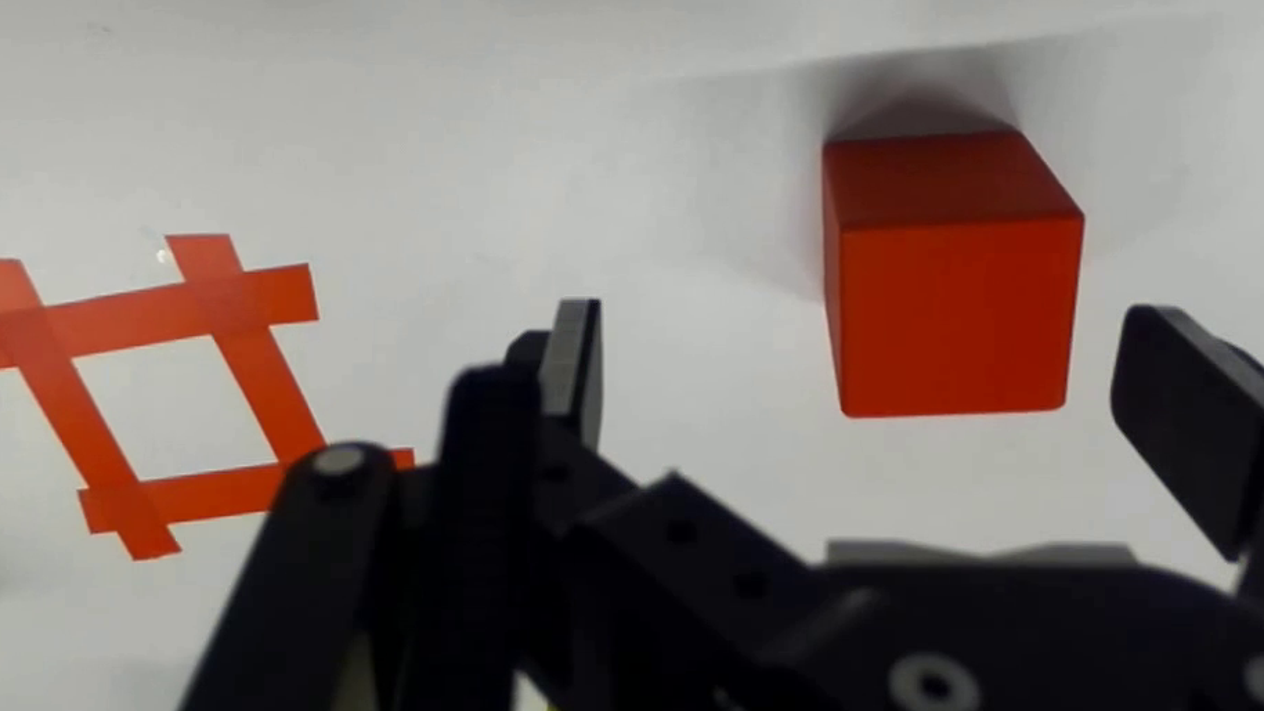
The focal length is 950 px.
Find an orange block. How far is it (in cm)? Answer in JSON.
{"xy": [959, 316], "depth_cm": 20.3}
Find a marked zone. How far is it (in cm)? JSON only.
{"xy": [130, 320], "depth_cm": 27.7}
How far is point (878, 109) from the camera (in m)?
0.237
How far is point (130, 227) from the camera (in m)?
0.263
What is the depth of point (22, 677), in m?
0.350
